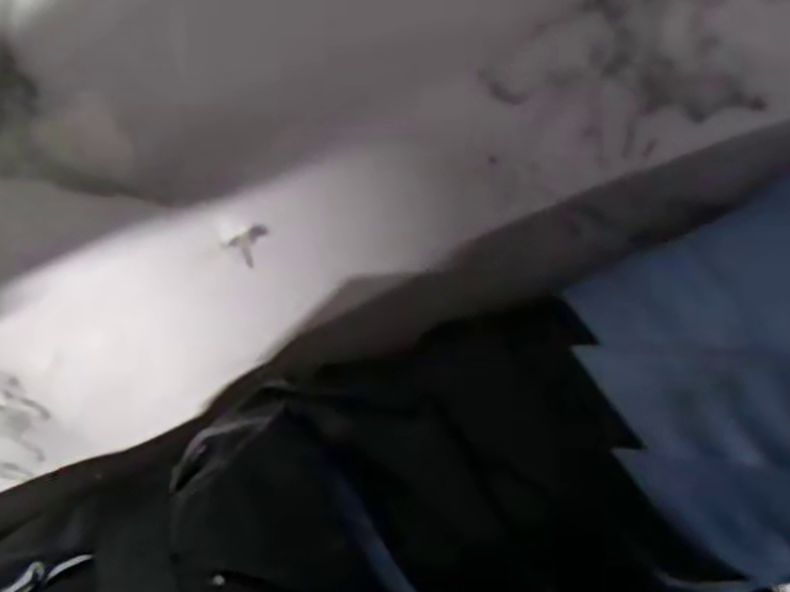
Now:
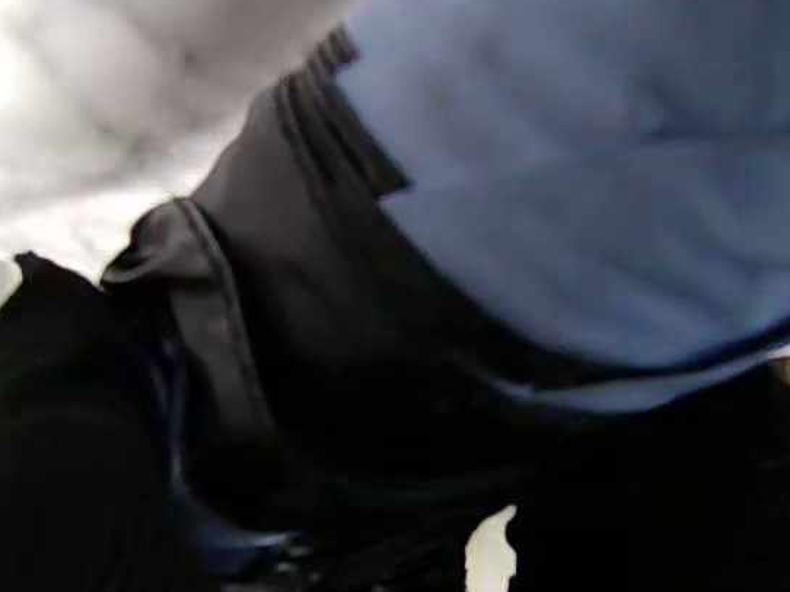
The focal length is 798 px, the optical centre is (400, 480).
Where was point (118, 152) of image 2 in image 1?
out of view
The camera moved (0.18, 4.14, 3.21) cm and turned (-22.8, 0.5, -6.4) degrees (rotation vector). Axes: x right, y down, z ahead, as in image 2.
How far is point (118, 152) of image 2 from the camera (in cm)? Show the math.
In image 1: out of view, so can't triangulate
Depth by eye: about 20.9 cm
